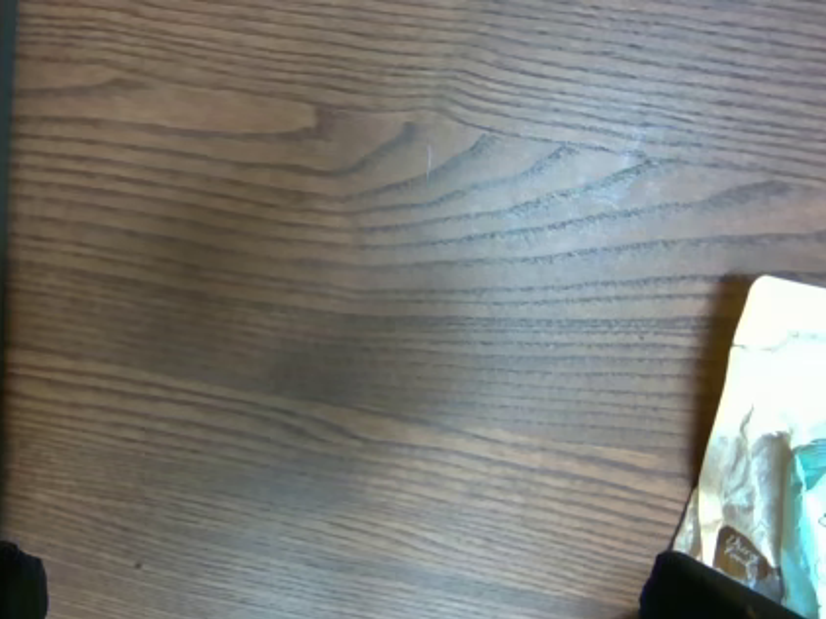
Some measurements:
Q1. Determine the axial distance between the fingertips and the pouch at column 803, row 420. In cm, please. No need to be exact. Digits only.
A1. 13

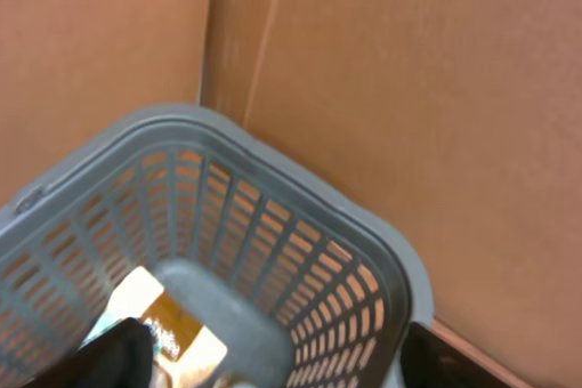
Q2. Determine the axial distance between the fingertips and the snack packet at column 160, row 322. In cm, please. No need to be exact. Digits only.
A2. 26

